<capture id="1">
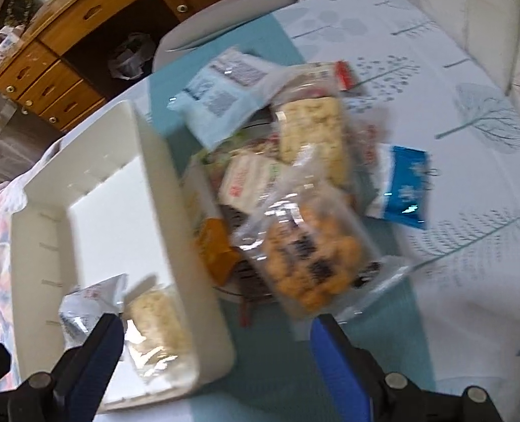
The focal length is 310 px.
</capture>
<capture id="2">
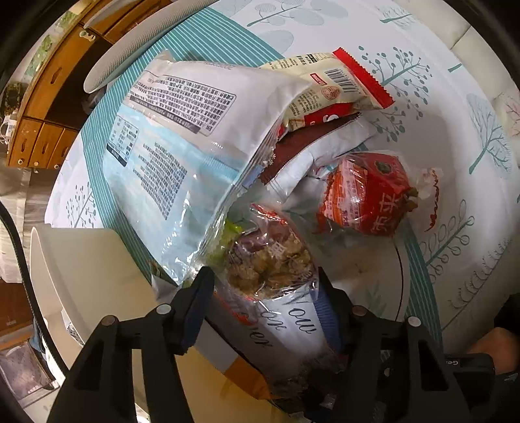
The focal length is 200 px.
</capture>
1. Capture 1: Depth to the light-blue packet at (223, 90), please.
341 mm
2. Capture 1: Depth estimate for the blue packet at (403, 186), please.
251 mm
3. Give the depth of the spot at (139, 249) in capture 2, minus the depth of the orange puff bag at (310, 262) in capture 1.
-76 mm
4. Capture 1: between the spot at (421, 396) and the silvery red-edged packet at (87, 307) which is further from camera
the silvery red-edged packet at (87, 307)
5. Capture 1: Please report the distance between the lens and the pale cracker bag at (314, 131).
262 mm
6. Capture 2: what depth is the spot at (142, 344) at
49 mm
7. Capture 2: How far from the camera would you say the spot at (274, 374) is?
131 mm
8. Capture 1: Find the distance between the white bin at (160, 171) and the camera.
304 mm
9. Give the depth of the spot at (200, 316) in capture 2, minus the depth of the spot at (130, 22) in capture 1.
-1226 mm
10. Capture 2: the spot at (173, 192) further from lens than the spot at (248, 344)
no
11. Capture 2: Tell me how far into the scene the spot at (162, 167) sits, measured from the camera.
99 mm
